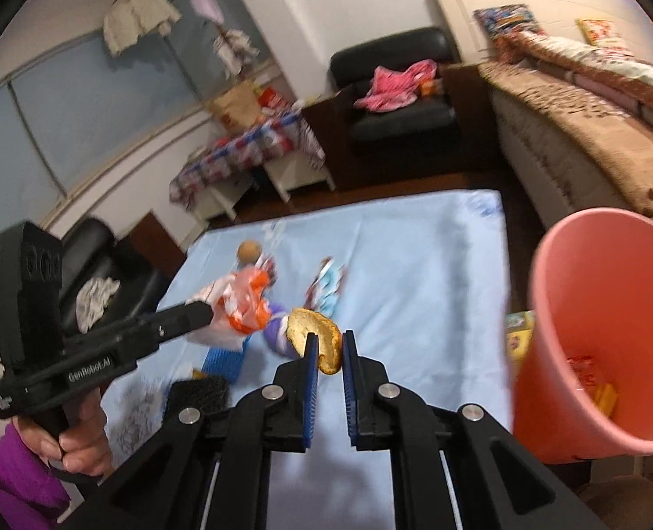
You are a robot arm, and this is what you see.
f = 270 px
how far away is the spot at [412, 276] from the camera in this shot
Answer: The camera is 25.3 centimetres from the spot at [412, 276].
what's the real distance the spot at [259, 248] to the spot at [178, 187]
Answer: Roughly 190.4 centimetres in a straight line.
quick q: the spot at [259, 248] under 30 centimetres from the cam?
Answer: No
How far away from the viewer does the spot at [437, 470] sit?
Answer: About 4.6 centimetres.
